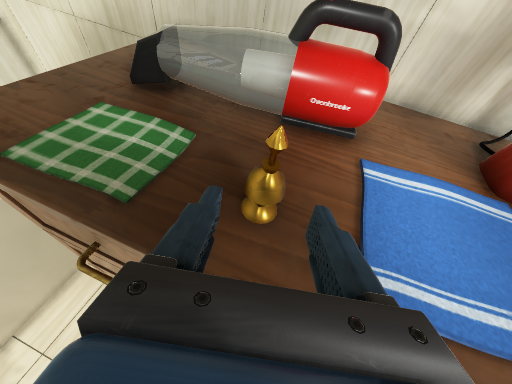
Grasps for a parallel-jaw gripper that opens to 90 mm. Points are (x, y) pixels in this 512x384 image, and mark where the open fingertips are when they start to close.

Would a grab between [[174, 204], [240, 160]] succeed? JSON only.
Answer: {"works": false, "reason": "misses"}

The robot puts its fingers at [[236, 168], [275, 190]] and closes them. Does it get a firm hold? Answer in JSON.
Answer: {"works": false, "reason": "misses"}

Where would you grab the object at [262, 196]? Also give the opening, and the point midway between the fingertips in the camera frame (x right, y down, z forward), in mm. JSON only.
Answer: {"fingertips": [[235, 146], [310, 175]], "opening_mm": 64, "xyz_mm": [13, -25, 165]}

